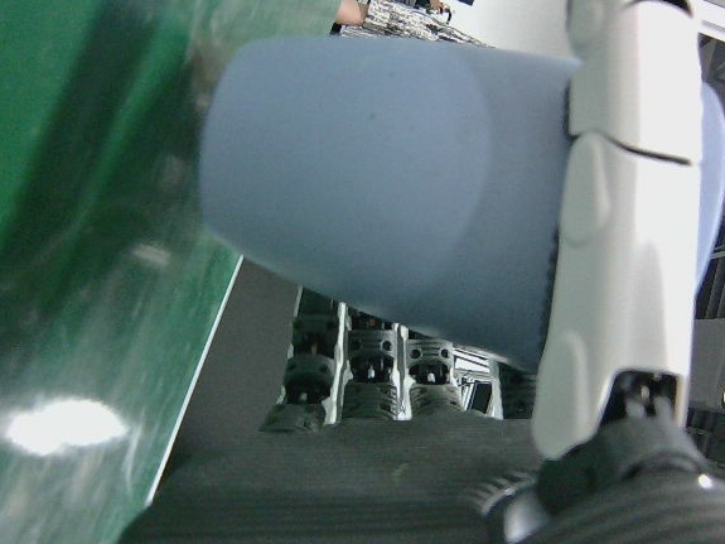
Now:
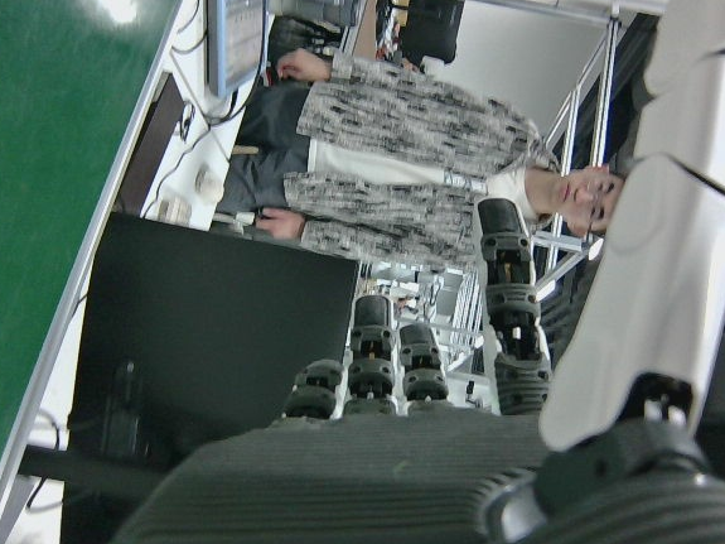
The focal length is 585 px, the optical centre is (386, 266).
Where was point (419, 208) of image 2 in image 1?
hidden
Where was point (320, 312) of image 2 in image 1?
hidden
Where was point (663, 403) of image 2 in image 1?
on the gripper
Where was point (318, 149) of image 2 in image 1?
hidden
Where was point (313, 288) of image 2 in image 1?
hidden
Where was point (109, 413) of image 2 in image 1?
hidden
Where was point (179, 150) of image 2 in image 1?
hidden
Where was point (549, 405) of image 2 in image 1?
on the gripper
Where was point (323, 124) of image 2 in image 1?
hidden
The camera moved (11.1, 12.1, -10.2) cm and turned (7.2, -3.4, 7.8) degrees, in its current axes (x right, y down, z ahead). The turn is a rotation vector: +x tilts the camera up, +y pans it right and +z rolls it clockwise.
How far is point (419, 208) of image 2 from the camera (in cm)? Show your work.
Same point in image 1: hidden, so can't triangulate
Depth by eye: about 151.8 cm
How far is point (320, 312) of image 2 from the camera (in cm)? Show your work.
Same point in image 1: hidden, so can't triangulate
Depth by eye: about 65.2 cm
